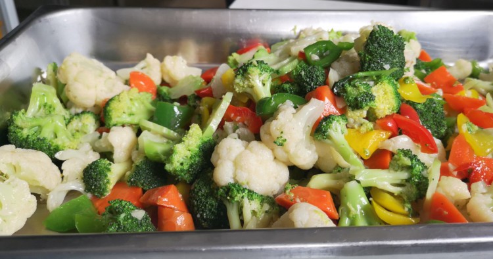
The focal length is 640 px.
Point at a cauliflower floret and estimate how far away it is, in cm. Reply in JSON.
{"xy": [248, 166], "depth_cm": 41.1}
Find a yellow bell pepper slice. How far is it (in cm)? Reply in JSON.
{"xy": [366, 141], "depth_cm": 42.2}
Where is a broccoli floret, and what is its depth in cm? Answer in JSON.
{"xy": [41, 123], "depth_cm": 46.4}
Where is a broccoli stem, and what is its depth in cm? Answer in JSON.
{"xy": [355, 207], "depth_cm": 39.4}
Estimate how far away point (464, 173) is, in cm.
42.6
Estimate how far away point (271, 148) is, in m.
0.419
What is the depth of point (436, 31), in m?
0.594
